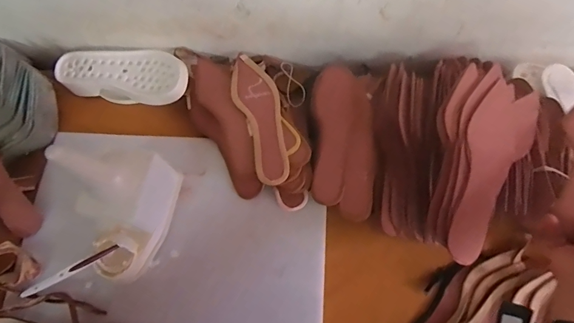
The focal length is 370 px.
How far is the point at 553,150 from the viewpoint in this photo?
59.6cm

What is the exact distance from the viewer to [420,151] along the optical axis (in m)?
0.58

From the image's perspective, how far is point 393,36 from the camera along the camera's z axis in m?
0.65

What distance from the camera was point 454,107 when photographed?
0.57 metres

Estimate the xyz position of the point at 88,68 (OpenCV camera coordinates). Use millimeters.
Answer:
(-372, -174, 700)

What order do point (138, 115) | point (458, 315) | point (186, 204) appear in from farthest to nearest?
point (138, 115)
point (186, 204)
point (458, 315)

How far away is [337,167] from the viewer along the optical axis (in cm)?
62.0

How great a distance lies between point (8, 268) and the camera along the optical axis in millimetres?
604

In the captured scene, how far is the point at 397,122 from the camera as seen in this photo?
610mm

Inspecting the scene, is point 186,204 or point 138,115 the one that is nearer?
point 186,204

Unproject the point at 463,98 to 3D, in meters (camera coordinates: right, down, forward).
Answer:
(0.268, -0.095, 0.567)

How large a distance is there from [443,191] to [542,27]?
12.68 inches

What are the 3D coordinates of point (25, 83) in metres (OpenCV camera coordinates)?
(-0.446, -0.133, 0.638)

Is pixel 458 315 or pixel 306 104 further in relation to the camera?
pixel 306 104

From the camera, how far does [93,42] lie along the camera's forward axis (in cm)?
70.9

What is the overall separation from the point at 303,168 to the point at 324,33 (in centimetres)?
24.3

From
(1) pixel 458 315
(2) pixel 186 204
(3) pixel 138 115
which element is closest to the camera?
(1) pixel 458 315

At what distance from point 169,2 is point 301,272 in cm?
48.5

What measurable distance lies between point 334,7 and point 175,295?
0.53 m

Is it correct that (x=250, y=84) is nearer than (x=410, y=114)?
No

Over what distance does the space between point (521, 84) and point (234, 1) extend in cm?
47.7

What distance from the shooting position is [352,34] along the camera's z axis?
0.65m

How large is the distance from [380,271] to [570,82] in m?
0.46
